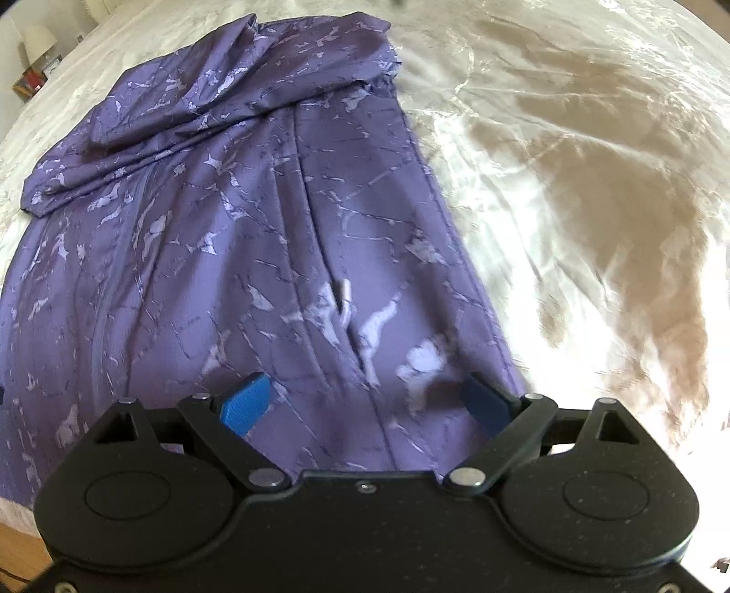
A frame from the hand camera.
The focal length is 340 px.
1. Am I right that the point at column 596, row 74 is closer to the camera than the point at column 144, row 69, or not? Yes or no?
Yes.
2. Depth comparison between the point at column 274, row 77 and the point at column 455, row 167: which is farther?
The point at column 274, row 77.
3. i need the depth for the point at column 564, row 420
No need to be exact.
Approx. 0.08 m.
